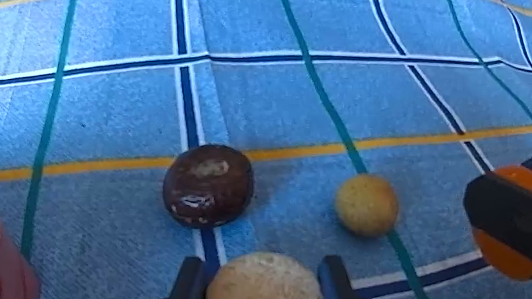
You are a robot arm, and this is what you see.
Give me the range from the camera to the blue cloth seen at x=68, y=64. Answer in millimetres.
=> 225 mm
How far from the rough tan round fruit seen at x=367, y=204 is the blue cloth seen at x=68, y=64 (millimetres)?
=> 191 mm
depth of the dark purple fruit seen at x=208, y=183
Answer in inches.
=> 6.1 in
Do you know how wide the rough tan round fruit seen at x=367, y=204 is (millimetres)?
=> 26 mm
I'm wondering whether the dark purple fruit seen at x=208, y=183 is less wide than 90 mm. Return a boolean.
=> true
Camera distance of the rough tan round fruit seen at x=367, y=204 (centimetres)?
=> 15.9 cm
